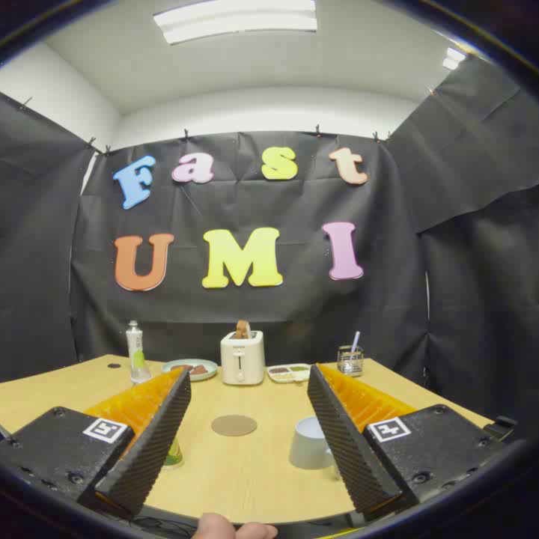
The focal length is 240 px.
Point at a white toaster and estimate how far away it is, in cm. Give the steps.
Position in the image: (243, 357)
Endpoints: (221, 359), (264, 357)
Size in pixels = sqrt((264 - 221)^2 + (359 - 357)^2) = 43 px
Physical size ≈ 13.0 cm
Depth = focal length * physical size / size in pixels = 240 * 13.0 / 43 = 72.6 cm
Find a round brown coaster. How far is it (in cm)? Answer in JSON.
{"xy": [233, 424], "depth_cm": 42.1}
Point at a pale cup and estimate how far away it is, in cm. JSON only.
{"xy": [310, 444], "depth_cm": 23.9}
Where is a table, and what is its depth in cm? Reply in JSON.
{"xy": [75, 394], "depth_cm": 44.8}
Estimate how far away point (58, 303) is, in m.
0.88
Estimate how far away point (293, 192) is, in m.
1.08
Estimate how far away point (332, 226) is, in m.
1.03
